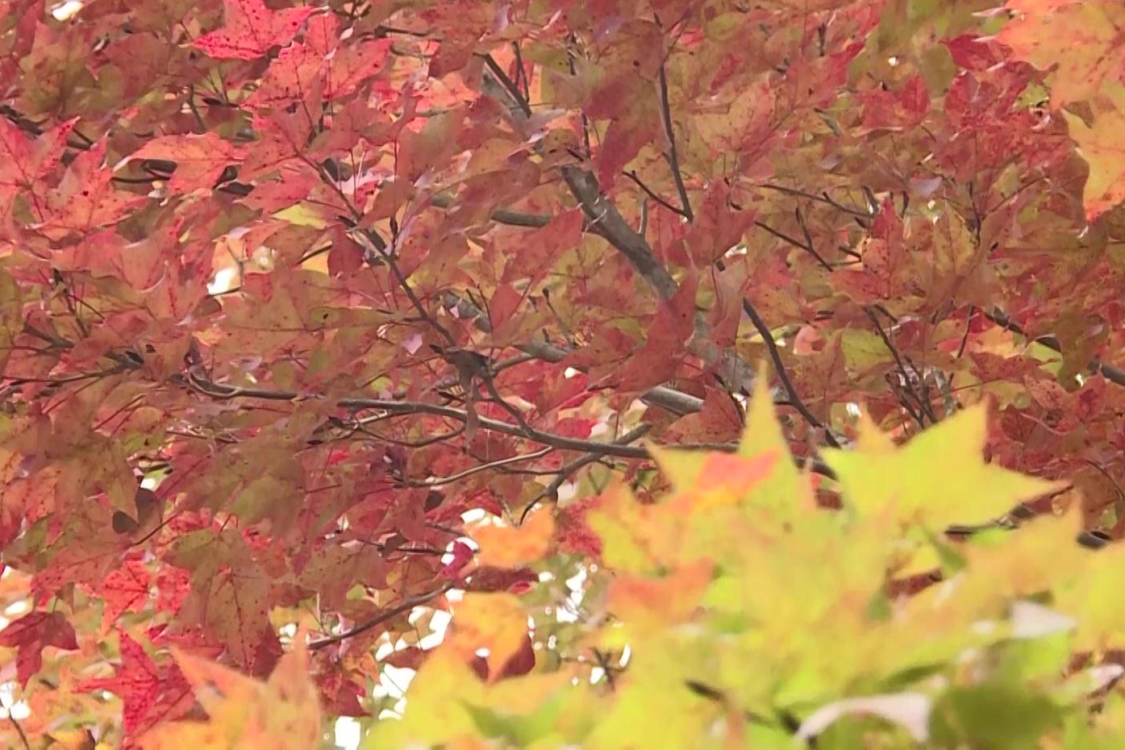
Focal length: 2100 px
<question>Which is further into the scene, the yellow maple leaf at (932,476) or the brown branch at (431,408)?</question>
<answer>brown branch</answer>
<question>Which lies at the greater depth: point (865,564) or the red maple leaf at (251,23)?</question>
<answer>red maple leaf at (251,23)</answer>
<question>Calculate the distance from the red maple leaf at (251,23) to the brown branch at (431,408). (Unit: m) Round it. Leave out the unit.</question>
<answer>0.3</answer>
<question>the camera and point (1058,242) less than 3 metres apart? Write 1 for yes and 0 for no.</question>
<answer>1</answer>
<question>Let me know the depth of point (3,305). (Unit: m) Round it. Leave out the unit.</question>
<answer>1.3</answer>
